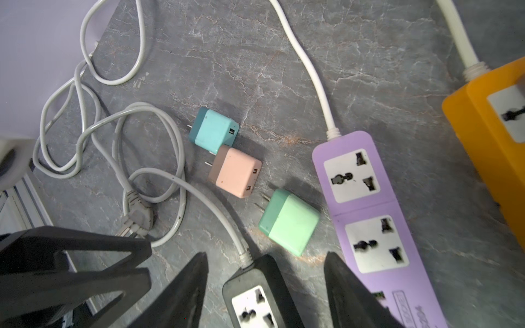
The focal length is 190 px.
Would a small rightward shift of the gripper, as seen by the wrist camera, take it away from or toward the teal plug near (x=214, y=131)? Away from
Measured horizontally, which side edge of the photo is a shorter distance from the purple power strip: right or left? Right
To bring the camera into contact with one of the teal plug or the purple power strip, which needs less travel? The purple power strip
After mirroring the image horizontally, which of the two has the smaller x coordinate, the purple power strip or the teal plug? The purple power strip
